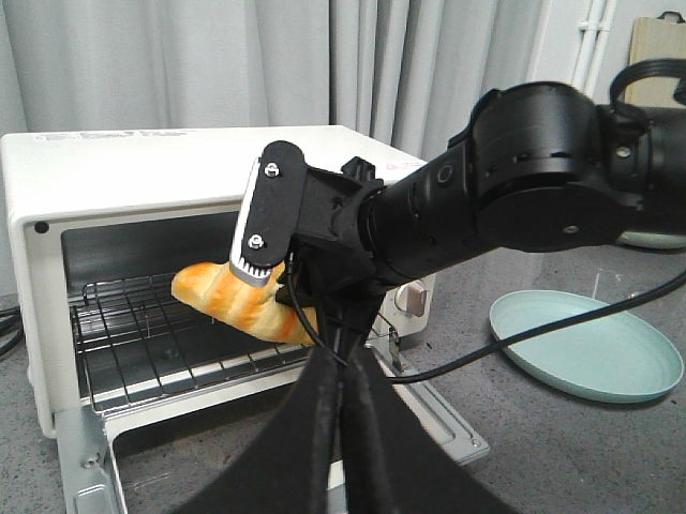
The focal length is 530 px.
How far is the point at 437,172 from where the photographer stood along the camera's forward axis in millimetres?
261

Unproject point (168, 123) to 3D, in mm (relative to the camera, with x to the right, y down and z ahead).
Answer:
(-221, -142, 672)

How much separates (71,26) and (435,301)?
0.52 m

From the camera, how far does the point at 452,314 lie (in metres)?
0.66

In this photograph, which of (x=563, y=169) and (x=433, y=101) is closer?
(x=563, y=169)

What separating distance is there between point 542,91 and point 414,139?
0.66m

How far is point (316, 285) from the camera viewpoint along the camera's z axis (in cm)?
32.3

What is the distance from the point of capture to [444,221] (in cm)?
25.7

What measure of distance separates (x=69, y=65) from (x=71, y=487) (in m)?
0.44

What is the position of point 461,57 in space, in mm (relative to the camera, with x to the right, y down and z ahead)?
(195, -296, 881)

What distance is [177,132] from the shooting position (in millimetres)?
529

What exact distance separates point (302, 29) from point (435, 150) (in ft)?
1.11

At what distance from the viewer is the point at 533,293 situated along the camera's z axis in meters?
0.68

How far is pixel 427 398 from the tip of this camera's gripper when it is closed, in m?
0.36

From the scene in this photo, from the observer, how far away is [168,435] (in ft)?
1.42

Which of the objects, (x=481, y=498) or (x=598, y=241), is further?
(x=598, y=241)

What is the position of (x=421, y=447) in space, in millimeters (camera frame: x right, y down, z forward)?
(11, 30, 75)

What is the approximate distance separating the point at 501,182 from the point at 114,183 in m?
0.28

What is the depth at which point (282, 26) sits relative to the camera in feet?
2.28

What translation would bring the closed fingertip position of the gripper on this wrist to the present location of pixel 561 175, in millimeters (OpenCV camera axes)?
(86, -57, 93)

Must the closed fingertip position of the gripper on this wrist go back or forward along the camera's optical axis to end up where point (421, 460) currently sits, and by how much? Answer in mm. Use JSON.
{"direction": "back", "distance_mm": 45}

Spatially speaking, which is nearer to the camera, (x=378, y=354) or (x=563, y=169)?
(x=563, y=169)

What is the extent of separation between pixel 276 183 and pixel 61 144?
0.27m

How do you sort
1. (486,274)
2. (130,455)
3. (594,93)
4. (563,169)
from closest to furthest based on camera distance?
1. (563,169)
2. (130,455)
3. (486,274)
4. (594,93)

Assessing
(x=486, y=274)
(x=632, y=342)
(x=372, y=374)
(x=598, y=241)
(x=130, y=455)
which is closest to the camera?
(x=372, y=374)

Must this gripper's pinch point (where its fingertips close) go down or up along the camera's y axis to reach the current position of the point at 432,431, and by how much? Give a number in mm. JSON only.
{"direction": "down", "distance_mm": 123}

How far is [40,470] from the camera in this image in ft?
1.29
